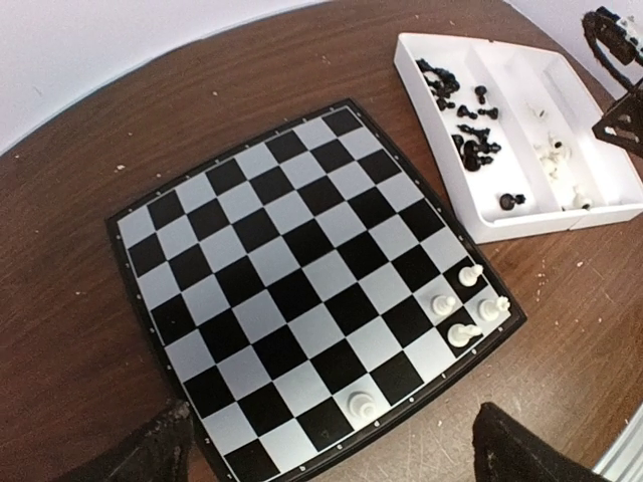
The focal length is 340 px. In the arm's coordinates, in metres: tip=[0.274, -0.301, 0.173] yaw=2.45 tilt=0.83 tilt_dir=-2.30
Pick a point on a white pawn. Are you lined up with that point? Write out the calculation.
White pawn: at (489, 308)
Spot straight below the gripper: (325, 404)
Gap right in the image ≈ 0.130 m
Gap up in the image ≈ 0.069 m
Image right, in the arm's axes = (cos(yaw), sin(yaw)) = (cos(2.45), sin(2.45)) = (-0.770, 0.638)
Image up, in the arm's axes = (-sin(yaw), cos(yaw)) = (-0.638, -0.770)
Move = gap right · image right + gap up · image up = 0.130 · (-0.770, 0.638) + 0.069 · (-0.638, -0.770) = (-0.144, 0.030) m
Target = tip + move = (0.274, -0.301) + (-0.144, 0.030) = (0.130, -0.271) m
Distance to move = √((-0.144)² + 0.030²) = 0.147 m
Lined up (within 0.02 m)? 0.147 ≥ 0.02, so no
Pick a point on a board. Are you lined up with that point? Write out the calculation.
Board: at (284, 268)
Spot straight below the gripper: (325, 404)
Gap right in the image ≈ -0.034 m
Gap up in the image ≈ 0.103 m
Image right, in the arm's axes = (cos(yaw), sin(yaw)) = (cos(2.45), sin(2.45)) = (-0.770, 0.638)
Image up, in the arm's axes = (-sin(yaw), cos(yaw)) = (-0.638, -0.770)
Move = gap right · image right + gap up · image up = -0.034 · (-0.770, 0.638) + 0.103 · (-0.638, -0.770) = (-0.040, -0.101) m
Target = tip + move = (0.274, -0.301) + (-0.040, -0.101) = (0.234, -0.402) m
Distance to move = √((-0.040)² + (-0.101)²) = 0.109 m
Lined up (within 0.02 m)? 0.109 ≥ 0.02, so no
